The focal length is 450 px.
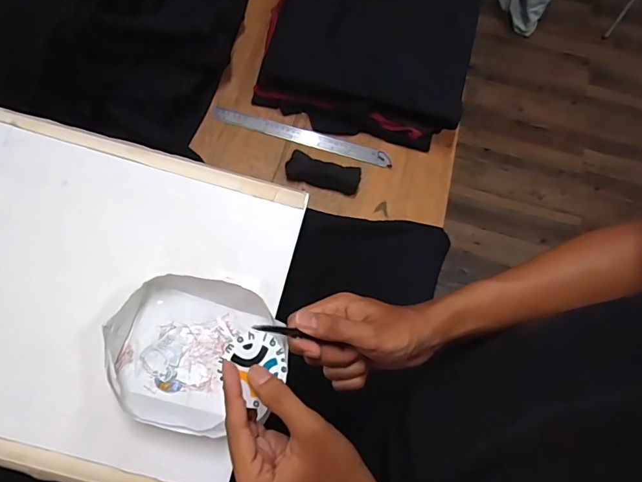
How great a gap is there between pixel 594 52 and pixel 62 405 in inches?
90.98

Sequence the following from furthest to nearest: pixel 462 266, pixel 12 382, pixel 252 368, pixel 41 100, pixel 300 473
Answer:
pixel 462 266 → pixel 41 100 → pixel 12 382 → pixel 252 368 → pixel 300 473

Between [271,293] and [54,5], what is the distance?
0.452 metres

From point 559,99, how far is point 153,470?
6.542 feet

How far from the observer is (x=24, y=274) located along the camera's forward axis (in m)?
0.529

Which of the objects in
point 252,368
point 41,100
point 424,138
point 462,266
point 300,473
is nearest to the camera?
point 300,473

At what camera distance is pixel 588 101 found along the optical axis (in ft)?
6.229

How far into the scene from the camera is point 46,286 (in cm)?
52.9

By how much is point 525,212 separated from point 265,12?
1248mm

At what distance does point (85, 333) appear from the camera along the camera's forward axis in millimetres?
516

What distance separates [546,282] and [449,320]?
97 millimetres

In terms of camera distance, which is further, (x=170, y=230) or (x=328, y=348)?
(x=170, y=230)

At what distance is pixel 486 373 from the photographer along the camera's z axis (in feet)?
1.297

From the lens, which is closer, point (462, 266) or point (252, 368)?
point (252, 368)

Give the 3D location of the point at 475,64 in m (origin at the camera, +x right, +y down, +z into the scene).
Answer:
(0.619, -0.710, 1.858)

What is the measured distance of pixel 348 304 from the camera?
39.5 cm

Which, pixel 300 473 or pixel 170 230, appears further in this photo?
pixel 170 230

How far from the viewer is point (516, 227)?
167.9cm

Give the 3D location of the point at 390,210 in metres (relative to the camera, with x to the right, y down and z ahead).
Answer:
(0.121, -0.053, 0.795)

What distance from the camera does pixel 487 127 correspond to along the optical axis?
1.780 metres

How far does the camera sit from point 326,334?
0.369 m

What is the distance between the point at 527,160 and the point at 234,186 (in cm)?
151.1

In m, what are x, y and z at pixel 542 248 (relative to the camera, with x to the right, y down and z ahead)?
(0.795, 0.028, 1.654)
